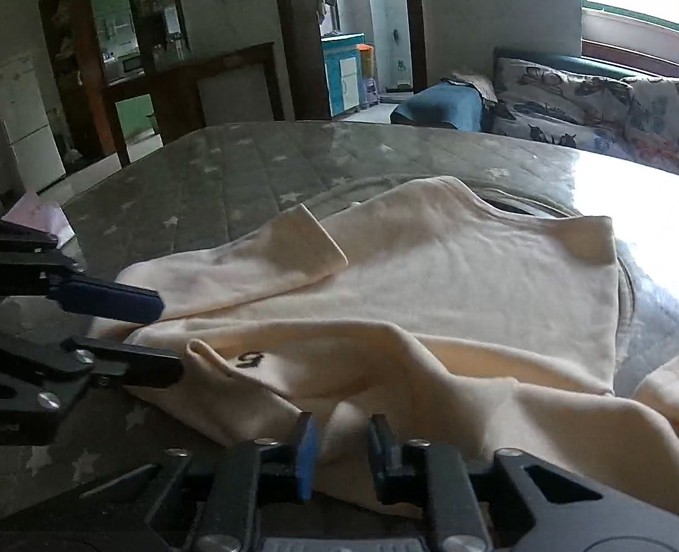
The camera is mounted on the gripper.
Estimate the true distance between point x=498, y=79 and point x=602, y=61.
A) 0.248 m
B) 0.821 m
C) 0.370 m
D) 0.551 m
D) 0.551 m
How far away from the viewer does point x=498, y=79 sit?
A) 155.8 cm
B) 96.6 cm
A) 155.8 cm
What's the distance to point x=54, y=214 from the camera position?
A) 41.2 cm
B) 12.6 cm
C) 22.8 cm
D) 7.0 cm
A) 41.2 cm
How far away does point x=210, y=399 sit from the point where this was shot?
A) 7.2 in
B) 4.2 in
A) 7.2 in
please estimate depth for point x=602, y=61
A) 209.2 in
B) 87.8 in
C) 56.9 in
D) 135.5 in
C) 56.9 in
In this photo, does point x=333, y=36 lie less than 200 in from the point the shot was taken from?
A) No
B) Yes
B) Yes
